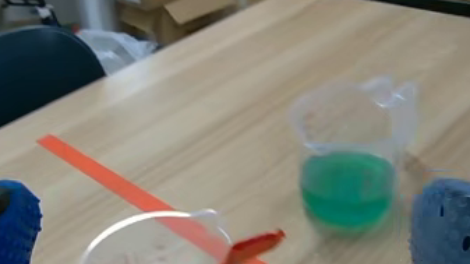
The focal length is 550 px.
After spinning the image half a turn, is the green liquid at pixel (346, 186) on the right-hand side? no
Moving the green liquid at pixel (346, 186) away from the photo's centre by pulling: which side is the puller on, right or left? right
